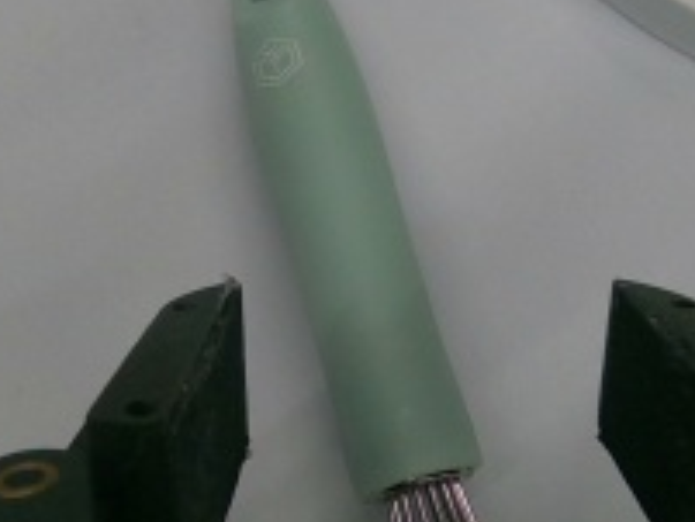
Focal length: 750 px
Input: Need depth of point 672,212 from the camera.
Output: It's about 16.1 cm away.
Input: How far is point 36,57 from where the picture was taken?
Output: 17.6 cm or so.
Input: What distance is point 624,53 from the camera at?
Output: Roughly 17.5 cm.
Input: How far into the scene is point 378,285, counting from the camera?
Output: 13.1 cm, roughly.
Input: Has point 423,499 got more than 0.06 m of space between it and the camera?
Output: yep
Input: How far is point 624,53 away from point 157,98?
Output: Somewhere around 10.8 cm.
